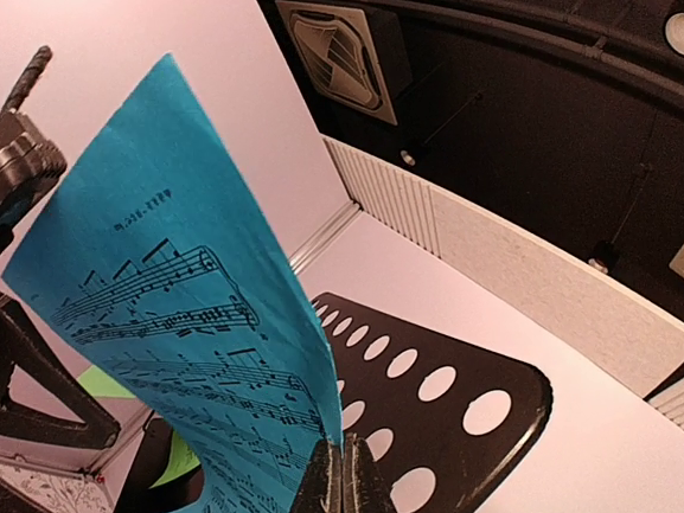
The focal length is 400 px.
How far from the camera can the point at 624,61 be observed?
122.9 centimetres

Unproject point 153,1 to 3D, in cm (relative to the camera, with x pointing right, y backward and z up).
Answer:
(-25.4, -42.9, 34.4)

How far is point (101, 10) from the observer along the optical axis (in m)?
0.388

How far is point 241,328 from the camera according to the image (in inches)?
4.21

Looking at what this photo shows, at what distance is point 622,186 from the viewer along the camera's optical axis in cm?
202.8

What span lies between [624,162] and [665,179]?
27.7 centimetres

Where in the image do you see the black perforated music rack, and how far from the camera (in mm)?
(465, 405), 158 mm

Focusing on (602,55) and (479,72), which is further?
(479,72)

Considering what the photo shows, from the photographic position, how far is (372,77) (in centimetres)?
250.2

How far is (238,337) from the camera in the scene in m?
0.110

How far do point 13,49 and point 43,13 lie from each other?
5.7 cm

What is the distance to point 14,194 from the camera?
8.3 centimetres

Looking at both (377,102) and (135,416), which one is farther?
(377,102)

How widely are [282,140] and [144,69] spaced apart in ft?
0.995

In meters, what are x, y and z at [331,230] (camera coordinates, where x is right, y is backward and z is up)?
(-0.025, -0.937, 0.061)

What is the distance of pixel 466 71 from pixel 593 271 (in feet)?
7.743

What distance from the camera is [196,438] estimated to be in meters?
0.172

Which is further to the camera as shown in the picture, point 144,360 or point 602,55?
point 602,55
